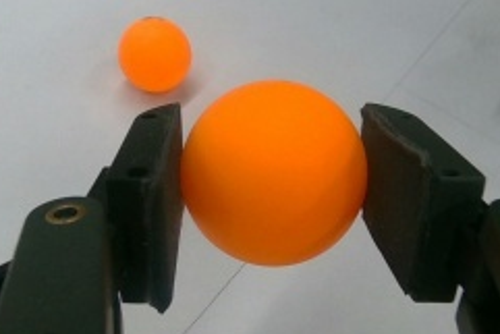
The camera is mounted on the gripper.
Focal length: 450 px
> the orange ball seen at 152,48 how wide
3.7 centimeters
